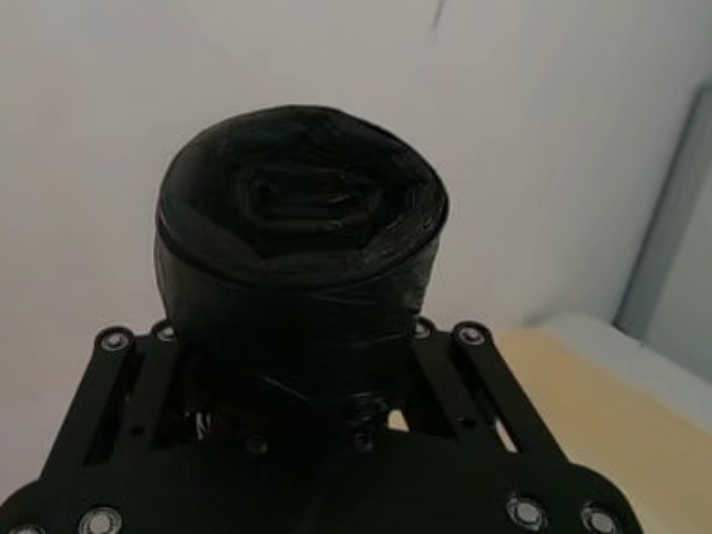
Question: Any idea how far the surface at (527, 99) is from the roll @ (300, 224)?
Answer: 48.5cm.

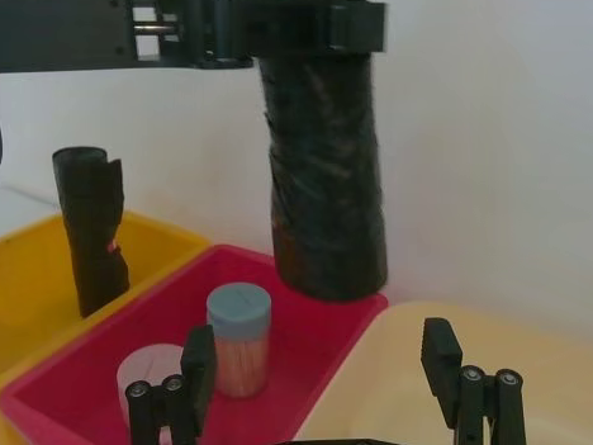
Question: Any idea how far the surface at (156, 249) is from the surface at (218, 406)?
Answer: 21.1cm.

